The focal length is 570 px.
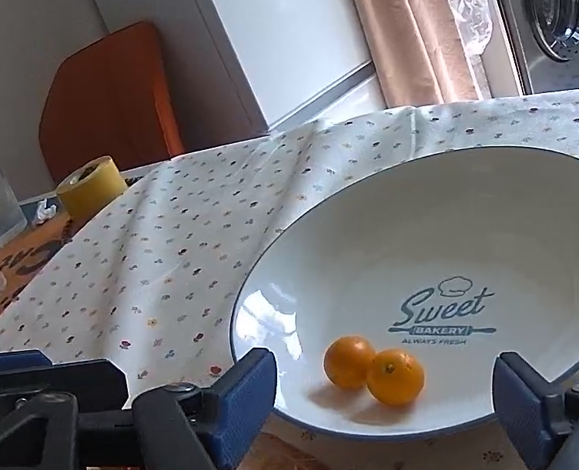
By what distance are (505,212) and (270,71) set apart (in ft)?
2.937

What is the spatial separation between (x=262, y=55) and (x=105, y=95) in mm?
412

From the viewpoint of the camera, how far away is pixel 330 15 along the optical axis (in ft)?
3.917

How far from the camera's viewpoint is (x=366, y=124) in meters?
0.533

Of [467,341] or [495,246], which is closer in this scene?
[467,341]

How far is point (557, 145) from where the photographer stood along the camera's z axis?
1.241 feet

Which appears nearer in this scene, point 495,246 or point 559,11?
point 495,246

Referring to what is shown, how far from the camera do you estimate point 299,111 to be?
1.184m

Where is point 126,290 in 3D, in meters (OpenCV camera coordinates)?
(-0.128, 0.043, 0.435)

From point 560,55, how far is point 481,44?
44.6cm

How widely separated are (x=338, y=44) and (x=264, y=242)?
90.9 cm

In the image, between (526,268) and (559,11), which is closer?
(526,268)

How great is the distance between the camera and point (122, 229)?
579mm

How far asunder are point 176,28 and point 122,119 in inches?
9.30

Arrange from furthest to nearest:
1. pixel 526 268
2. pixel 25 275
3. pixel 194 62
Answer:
pixel 194 62, pixel 25 275, pixel 526 268

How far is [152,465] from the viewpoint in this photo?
0.073 m

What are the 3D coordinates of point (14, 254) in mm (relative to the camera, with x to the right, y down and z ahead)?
(-366, 26, 698)

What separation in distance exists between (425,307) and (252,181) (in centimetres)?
28.8

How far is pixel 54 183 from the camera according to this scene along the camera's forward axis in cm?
141.1

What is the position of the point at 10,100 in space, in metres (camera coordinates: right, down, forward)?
(-0.730, -0.335, 1.330)

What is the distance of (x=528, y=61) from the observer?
5.291 ft

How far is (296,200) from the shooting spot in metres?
0.446

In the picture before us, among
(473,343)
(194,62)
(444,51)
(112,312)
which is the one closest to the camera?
(473,343)
